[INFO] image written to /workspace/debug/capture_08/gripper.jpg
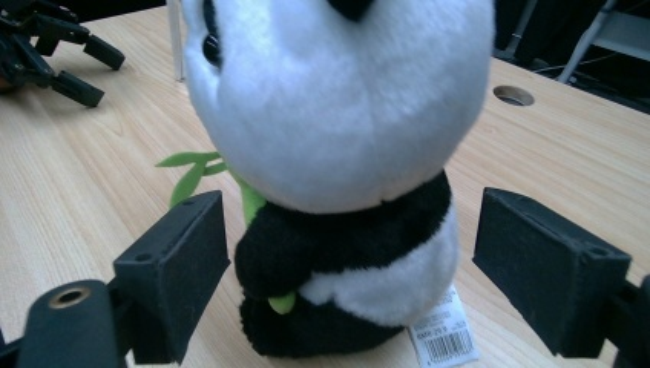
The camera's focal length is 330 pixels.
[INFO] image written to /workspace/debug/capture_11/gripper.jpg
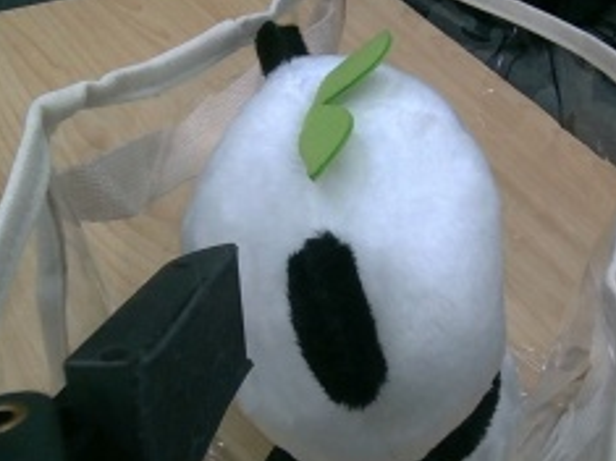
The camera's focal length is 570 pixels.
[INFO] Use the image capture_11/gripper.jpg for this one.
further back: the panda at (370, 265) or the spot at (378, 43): the spot at (378, 43)
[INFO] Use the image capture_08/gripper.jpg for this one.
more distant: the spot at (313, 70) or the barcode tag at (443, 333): the barcode tag at (443, 333)
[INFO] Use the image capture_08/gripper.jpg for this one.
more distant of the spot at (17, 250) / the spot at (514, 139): the spot at (514, 139)
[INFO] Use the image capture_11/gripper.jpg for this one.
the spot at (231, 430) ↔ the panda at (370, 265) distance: 0.212m
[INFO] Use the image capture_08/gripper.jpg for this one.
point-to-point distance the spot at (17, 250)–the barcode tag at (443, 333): 0.295m
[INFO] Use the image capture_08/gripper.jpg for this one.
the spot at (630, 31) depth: 1.451m
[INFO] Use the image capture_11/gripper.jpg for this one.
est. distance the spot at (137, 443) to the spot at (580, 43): 0.253m
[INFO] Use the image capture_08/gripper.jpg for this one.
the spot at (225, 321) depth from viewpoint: 0.206m
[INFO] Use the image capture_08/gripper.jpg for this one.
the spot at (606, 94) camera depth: 1.682m
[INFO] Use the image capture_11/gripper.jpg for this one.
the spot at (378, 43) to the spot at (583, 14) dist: 1.903m
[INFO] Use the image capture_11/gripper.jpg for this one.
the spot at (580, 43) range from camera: 0.245m
